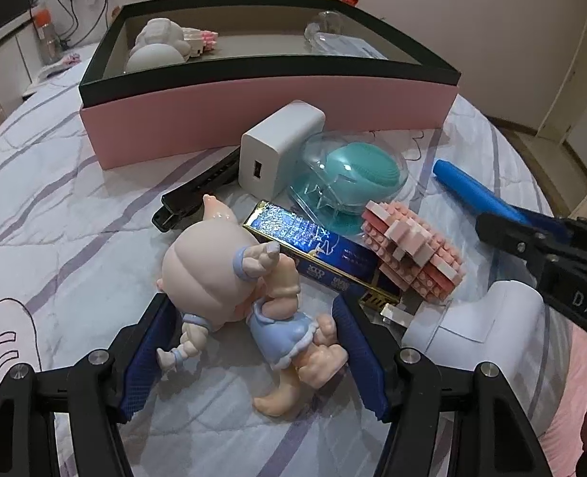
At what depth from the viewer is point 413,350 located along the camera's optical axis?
8.0cm

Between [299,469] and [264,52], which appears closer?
[299,469]

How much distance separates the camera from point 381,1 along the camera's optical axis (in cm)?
103.6

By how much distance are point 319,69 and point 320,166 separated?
0.064m

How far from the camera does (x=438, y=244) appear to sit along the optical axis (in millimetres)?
105

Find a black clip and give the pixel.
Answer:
(196, 194)

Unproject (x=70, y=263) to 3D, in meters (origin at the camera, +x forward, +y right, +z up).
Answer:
(0.112, -0.106, -0.014)

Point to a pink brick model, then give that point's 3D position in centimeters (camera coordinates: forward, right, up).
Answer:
(416, 256), at (10.2, 4.5, -0.7)

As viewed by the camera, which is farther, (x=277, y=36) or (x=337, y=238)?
(x=277, y=36)

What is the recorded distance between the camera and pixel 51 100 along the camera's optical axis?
0.598 ft

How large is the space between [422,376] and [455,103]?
317mm

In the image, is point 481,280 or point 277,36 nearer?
point 481,280

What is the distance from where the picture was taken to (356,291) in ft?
0.412

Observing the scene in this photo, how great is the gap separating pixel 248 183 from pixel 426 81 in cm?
15.9

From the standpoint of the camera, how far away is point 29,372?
0.051m

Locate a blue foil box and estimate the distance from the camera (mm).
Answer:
(316, 251), 127 mm

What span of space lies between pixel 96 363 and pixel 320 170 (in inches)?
4.95

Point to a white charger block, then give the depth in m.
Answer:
(277,151), 0.130 m

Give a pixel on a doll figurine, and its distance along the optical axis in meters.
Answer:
(239, 290), 0.091 meters

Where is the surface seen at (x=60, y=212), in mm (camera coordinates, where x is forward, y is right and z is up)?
(125, -128, 13)

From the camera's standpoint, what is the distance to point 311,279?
0.132 meters

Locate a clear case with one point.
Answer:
[349,180]

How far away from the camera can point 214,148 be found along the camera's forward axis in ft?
0.561
